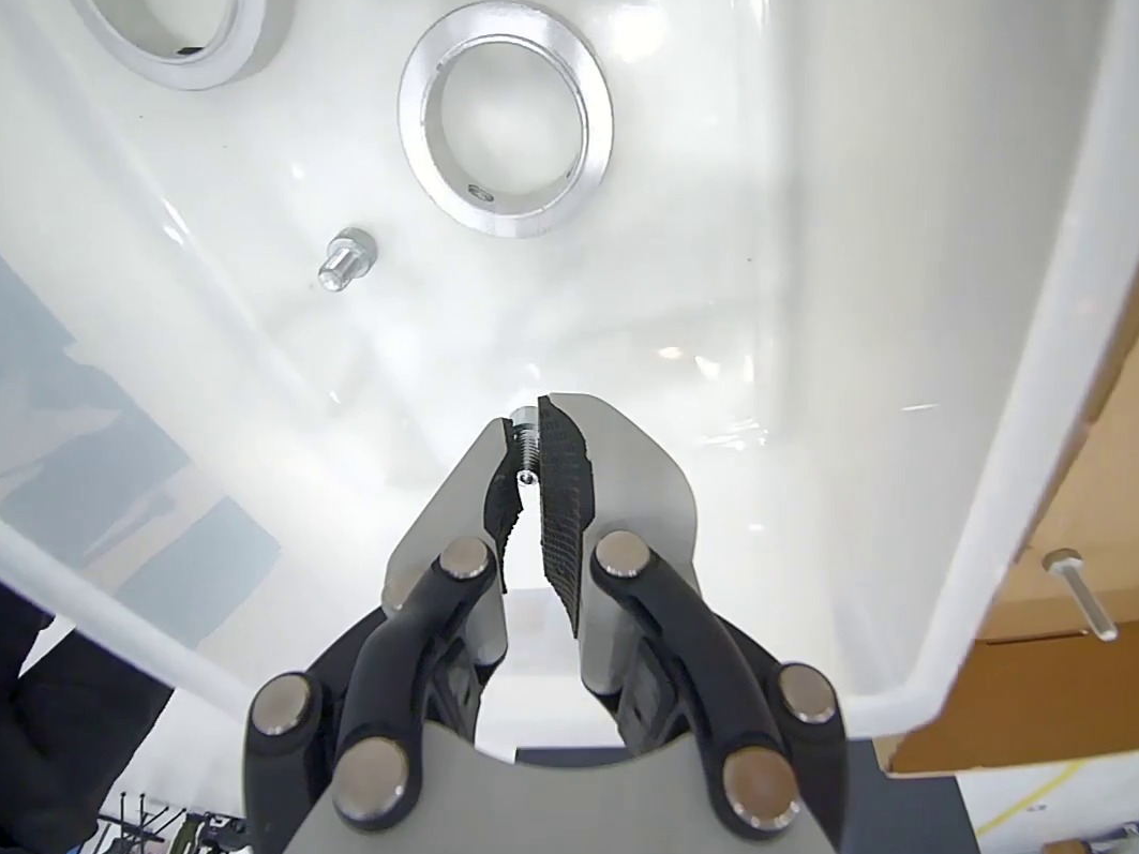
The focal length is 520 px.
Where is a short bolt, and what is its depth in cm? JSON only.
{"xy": [348, 260], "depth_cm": 14.4}
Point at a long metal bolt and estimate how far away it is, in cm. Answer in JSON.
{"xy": [1079, 596], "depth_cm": 21.5}
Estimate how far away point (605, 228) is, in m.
0.144
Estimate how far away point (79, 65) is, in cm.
12.2
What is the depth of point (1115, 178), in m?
0.081
